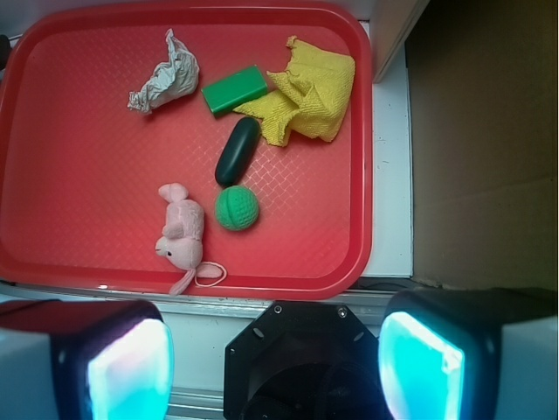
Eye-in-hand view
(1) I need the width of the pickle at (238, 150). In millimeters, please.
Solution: approximately 29 mm
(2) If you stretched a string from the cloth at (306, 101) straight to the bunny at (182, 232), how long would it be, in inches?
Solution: approximately 6.2 in
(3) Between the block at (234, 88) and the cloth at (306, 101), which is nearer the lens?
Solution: the cloth
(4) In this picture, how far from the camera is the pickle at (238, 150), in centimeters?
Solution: approximately 27.8 cm
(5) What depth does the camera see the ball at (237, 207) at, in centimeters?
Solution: approximately 25.9 cm
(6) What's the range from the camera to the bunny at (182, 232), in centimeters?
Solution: approximately 25.6 cm
